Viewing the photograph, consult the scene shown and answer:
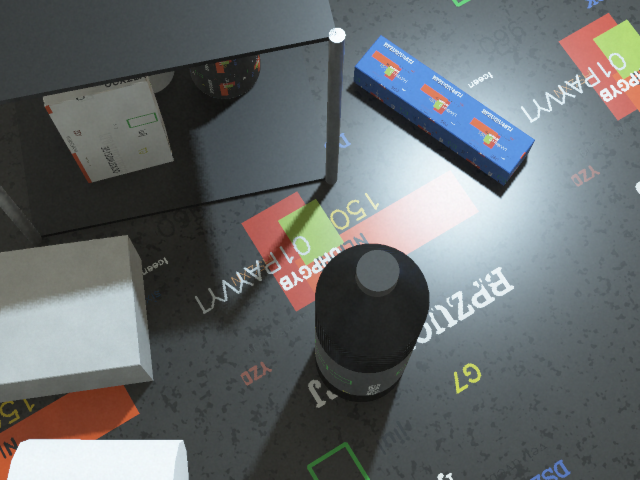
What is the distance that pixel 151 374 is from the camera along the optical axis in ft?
3.406

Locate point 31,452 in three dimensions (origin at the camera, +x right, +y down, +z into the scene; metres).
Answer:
(-0.145, 0.107, 0.547)

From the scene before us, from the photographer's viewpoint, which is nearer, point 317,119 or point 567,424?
point 567,424

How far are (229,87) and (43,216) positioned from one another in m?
0.227

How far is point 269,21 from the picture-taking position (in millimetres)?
819

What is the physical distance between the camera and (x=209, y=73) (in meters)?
1.070

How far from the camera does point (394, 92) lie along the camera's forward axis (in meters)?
1.098

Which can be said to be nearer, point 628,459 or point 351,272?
point 351,272

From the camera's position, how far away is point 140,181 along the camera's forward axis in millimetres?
1101

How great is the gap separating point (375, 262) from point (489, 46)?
0.474m

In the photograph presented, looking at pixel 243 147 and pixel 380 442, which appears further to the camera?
pixel 243 147

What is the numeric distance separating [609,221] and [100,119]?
1.678 ft

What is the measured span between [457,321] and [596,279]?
0.479ft

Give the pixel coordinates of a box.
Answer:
[111, 127]

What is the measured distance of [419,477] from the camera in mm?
1021

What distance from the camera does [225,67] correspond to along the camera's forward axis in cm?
105.6

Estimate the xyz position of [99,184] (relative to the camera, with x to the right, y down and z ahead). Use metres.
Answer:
(-0.223, -0.056, 1.099)

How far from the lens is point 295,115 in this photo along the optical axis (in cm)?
112.3
